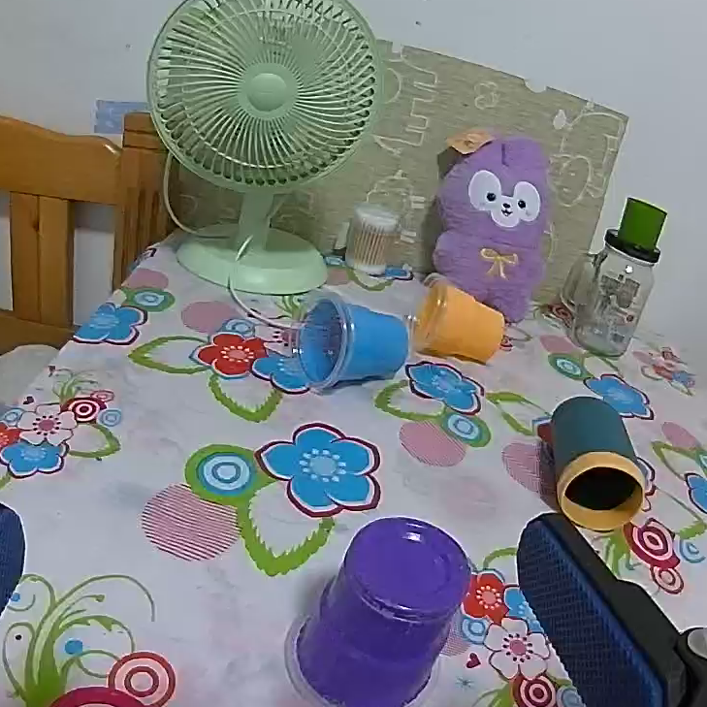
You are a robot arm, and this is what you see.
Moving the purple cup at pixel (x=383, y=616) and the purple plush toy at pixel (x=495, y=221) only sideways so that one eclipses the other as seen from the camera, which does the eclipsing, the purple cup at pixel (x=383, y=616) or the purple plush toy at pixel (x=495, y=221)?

the purple cup

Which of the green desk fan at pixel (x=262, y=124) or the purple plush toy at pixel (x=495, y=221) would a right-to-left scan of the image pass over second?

the green desk fan

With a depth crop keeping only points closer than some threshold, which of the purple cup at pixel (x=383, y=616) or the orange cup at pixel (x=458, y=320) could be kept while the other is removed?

the purple cup

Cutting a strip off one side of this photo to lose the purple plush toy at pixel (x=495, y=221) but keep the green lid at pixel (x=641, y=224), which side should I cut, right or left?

left

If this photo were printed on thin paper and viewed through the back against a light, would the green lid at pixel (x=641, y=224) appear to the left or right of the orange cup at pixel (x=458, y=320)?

left

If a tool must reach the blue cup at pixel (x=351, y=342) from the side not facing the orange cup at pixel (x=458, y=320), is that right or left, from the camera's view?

left

